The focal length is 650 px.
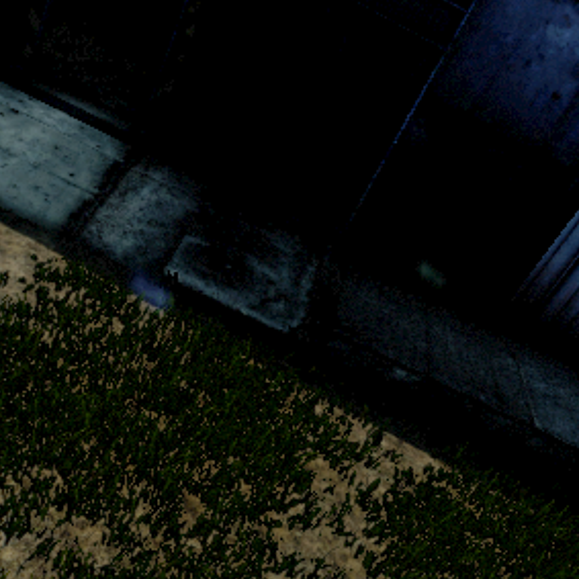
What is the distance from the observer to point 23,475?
23.2 feet

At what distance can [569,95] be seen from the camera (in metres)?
11.9

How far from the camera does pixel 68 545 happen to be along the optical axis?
6689mm

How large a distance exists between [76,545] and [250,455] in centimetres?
265

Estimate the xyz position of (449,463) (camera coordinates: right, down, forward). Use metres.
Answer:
(2.38, 2.59, 9.68)

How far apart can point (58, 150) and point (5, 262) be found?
3.13 m

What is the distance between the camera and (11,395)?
7.47 m

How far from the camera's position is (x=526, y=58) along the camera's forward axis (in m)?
11.7

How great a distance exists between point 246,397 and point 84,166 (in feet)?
18.3

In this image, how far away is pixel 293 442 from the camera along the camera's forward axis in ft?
29.5

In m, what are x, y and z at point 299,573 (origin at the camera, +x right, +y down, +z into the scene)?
(0.13, 3.29, 7.60)

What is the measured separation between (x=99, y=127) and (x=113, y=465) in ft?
26.1

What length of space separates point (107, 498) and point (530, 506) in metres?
6.58

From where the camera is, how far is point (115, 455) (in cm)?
783

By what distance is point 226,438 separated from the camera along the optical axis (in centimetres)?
851

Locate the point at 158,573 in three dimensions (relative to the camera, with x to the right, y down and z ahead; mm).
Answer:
(-1345, 2944, 6855)

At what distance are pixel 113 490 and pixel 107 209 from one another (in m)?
5.92

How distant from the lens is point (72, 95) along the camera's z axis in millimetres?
13949
